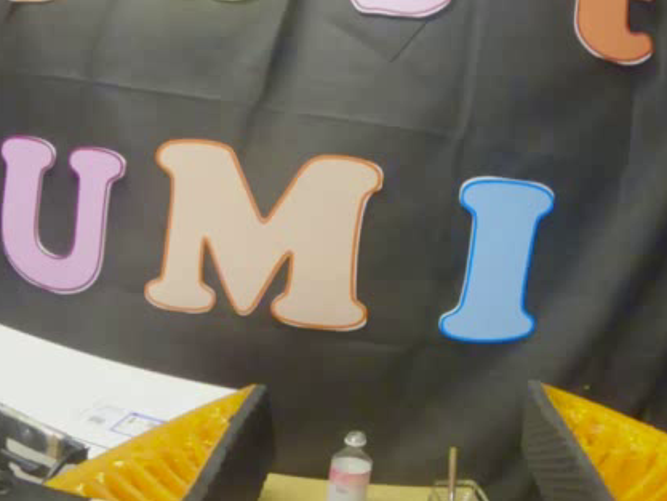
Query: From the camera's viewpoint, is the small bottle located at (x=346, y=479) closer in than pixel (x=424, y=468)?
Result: Yes
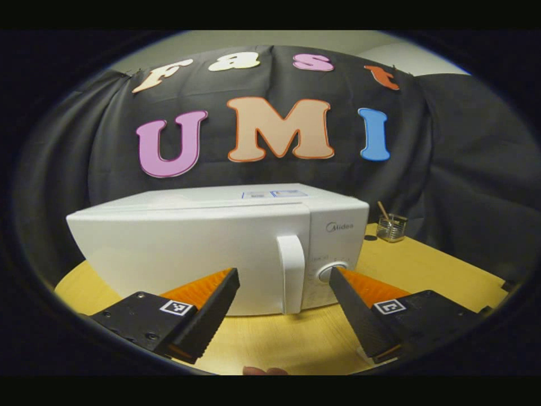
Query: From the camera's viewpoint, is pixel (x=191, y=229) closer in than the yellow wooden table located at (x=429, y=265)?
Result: Yes
